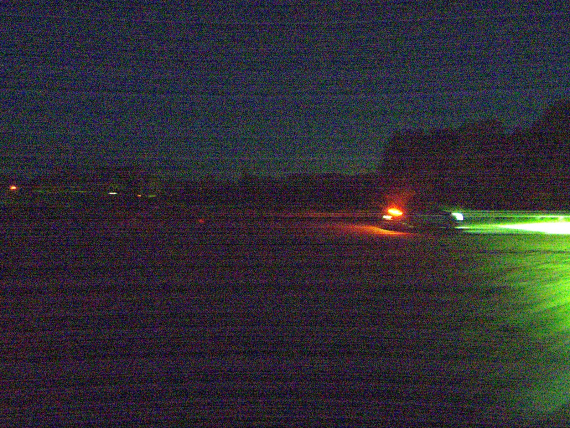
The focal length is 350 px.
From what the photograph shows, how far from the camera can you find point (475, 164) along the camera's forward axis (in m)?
55.3

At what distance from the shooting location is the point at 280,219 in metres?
26.7

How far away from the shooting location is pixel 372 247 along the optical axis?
1440cm

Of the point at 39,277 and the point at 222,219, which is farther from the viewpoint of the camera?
the point at 222,219

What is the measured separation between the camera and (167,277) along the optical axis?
295 inches

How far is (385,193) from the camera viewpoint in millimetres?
76993

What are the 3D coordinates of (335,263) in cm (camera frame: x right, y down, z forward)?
(137, 131, 969)

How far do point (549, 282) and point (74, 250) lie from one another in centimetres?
1430

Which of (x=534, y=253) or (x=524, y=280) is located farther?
(x=534, y=253)

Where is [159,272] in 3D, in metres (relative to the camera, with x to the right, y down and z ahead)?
(-2.90, 1.29, 8.00)

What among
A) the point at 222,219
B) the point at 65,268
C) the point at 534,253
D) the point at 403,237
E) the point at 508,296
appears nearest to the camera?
the point at 508,296

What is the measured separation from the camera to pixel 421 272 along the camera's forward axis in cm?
862

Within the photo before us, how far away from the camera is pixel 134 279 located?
7243 millimetres

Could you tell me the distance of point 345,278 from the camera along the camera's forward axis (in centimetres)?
742

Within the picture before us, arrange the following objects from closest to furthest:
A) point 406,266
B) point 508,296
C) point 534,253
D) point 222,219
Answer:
point 508,296 → point 406,266 → point 534,253 → point 222,219

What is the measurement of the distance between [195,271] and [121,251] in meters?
5.11

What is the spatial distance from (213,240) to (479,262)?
9.58 m

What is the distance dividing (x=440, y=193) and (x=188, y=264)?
175 feet

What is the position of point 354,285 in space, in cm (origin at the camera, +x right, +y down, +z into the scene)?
(133, 133, 681)

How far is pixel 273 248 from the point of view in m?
13.8

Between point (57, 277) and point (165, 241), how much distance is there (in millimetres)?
6767

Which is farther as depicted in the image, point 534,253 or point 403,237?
point 403,237

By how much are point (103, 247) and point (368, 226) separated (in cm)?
1592
